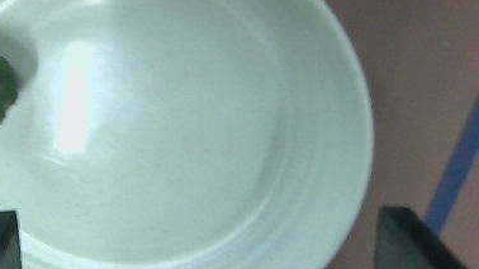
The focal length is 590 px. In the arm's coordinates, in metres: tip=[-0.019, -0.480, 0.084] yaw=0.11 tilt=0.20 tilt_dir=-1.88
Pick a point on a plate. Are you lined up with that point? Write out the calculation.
Plate: at (156, 157)
Spot straight below the gripper: (202, 96)
Offset right in the image ≈ -0.019 m
Offset up in the image ≈ -0.029 m
Image right, in the arm's axes = (cos(yaw), sin(yaw)) = (cos(0.11), sin(0.11)) = (0.994, 0.110)
Image up, in the arm's axes = (-sin(yaw), cos(yaw)) = (-0.110, 0.994)
Move = offset right × image right + offset up × image up = -0.019 × (0.994, 0.110) + (-0.029) × (-0.110, 0.994) = (-0.016, -0.031) m
Goal = tip + move = (-0.019, -0.480) + (-0.016, -0.031) = (-0.035, -0.511) m
Distance to move = √((-0.016)² + (-0.031)²) = 0.035 m
Lined up (within 0.02 m)? 0.035 ≥ 0.02, so no
